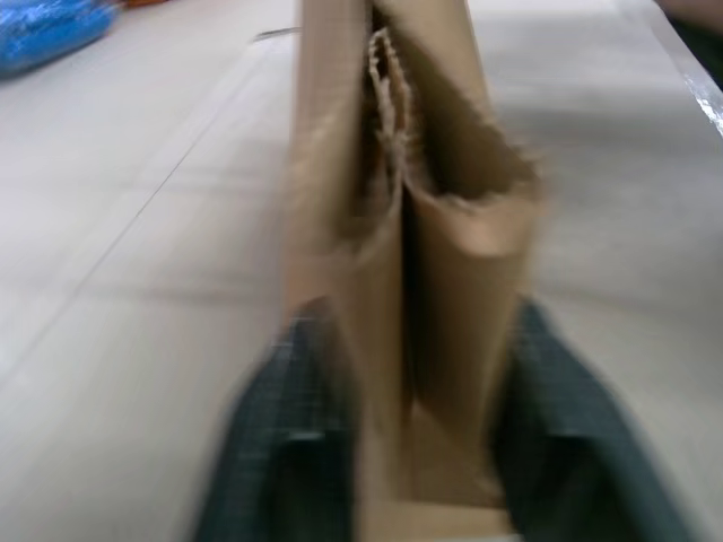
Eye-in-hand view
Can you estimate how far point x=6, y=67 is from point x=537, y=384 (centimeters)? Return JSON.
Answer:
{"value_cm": 50.0}
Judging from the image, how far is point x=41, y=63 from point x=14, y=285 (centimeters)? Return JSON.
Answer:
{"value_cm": 31.6}
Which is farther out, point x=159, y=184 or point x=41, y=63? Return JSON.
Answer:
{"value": "point x=41, y=63"}
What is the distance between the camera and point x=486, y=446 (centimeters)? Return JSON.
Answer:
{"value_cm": 6.9}
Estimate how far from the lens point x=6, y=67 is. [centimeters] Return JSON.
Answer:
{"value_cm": 38.1}
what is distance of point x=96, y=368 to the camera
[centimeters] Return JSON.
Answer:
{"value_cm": 18.2}
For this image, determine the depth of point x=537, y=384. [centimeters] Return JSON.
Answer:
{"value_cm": 6.0}
